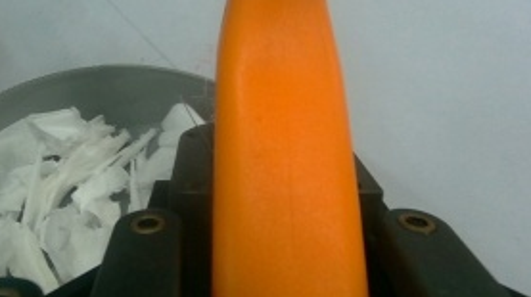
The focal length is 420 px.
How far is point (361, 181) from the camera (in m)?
0.085
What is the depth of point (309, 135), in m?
0.076
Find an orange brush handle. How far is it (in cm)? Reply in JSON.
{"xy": [290, 280], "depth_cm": 6.6}
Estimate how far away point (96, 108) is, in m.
0.219
